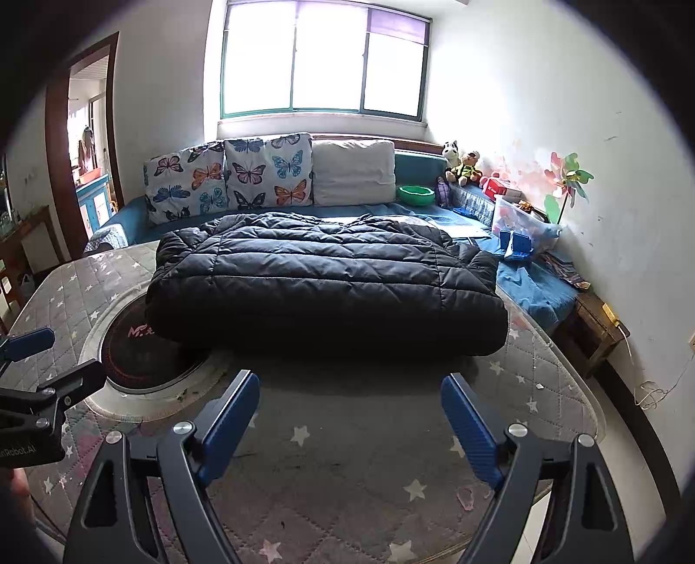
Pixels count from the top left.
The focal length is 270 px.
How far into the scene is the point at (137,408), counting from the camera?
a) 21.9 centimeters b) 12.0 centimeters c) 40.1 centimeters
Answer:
a
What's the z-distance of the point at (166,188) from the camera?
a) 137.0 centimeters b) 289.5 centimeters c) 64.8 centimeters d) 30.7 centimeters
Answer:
a
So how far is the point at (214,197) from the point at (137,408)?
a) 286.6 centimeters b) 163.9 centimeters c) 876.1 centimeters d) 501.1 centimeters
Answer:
b
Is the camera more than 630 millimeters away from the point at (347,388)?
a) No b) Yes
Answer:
a
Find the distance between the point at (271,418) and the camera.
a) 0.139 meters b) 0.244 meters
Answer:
b
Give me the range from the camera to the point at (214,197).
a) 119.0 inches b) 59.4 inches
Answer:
b
